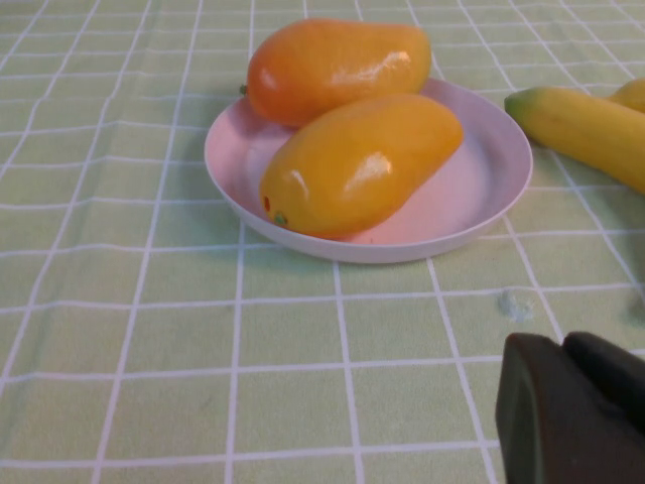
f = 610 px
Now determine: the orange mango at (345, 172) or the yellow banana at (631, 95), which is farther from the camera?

yellow banana

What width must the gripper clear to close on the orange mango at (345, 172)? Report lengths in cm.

6

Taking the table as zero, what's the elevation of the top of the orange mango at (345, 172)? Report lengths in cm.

6

